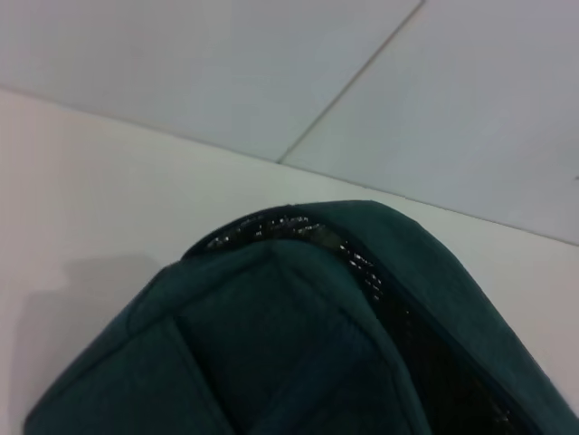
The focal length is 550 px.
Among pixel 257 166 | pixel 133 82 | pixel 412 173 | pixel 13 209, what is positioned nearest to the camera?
pixel 13 209

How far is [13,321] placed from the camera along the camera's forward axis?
0.29 m

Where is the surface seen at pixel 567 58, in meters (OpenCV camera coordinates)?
(0.239, -0.136, 0.469)

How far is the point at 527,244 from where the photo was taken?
738 mm

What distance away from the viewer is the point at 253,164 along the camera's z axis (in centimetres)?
48.6

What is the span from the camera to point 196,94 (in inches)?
16.29

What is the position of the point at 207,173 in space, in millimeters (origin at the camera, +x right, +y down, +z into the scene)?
(-61, -37, 445)

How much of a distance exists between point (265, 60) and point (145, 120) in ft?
0.34

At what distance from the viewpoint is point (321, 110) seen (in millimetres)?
456

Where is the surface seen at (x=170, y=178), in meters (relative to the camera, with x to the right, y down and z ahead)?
(-0.086, -0.032, 0.420)

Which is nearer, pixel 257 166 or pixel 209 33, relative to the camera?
pixel 209 33

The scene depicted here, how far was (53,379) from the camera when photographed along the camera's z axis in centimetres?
29.0

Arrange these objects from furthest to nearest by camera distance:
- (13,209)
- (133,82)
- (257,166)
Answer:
(257,166) > (133,82) > (13,209)

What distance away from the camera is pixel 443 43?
42.3cm

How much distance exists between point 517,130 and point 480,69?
4.56 inches

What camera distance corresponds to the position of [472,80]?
46.7 centimetres

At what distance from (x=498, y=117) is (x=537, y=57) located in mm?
71

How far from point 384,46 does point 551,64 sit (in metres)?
0.16

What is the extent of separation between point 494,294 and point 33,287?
48.4 centimetres

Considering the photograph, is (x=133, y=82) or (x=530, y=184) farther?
(x=530, y=184)

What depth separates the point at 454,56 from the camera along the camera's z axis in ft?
1.44

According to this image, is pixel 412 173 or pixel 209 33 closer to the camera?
pixel 209 33

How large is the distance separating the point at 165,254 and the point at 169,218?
0.03 m
